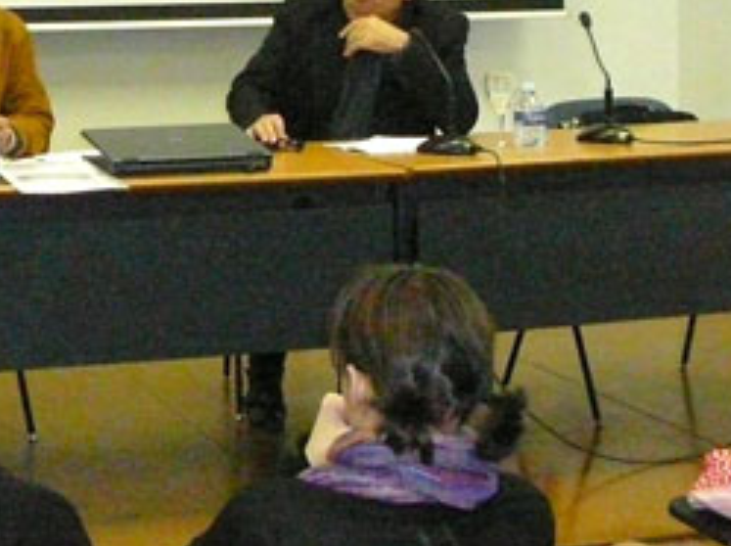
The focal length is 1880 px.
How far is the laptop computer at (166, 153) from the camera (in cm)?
380.7
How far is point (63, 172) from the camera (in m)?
3.778
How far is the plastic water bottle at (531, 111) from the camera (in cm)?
421.1
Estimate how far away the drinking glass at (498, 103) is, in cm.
444.9
